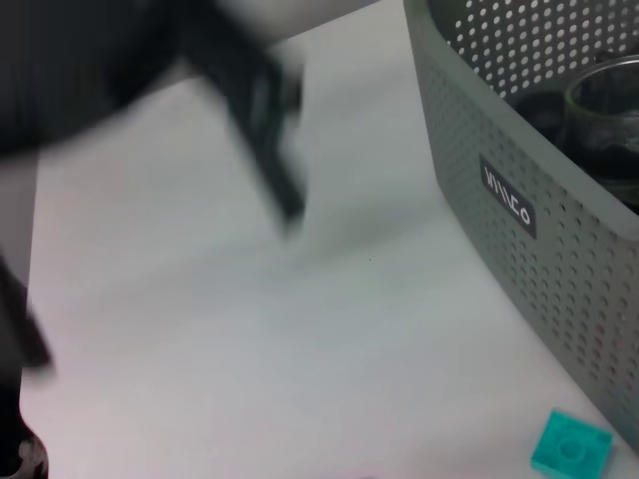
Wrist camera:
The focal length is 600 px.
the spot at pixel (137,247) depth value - 20.8in
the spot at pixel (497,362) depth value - 14.2in
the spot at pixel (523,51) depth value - 18.4in
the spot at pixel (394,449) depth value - 13.5in
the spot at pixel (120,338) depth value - 18.0in
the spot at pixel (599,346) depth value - 11.1in
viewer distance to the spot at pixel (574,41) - 18.6in
